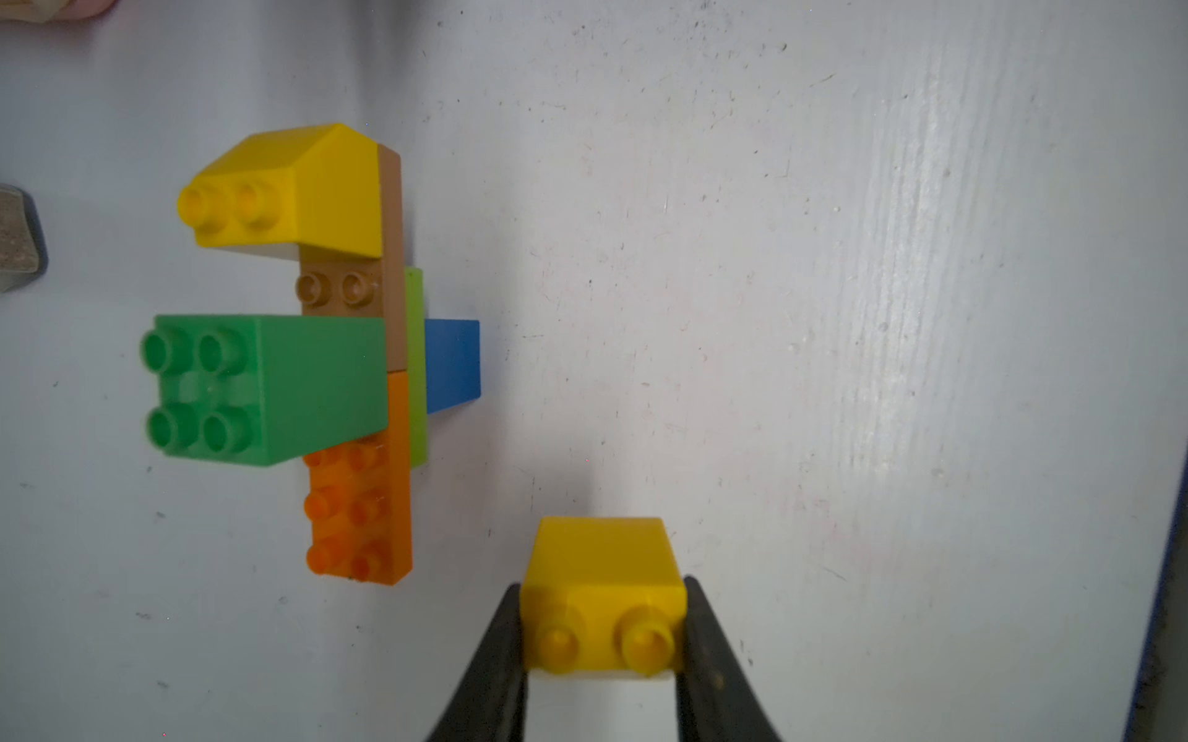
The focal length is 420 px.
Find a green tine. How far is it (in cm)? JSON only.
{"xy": [307, 384], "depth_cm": 10.2}
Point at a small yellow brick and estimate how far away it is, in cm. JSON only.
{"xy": [604, 579], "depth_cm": 8.0}
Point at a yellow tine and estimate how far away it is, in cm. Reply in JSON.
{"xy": [323, 187], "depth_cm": 10.3}
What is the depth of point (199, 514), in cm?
23.0
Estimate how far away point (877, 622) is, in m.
0.151
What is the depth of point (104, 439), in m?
0.244
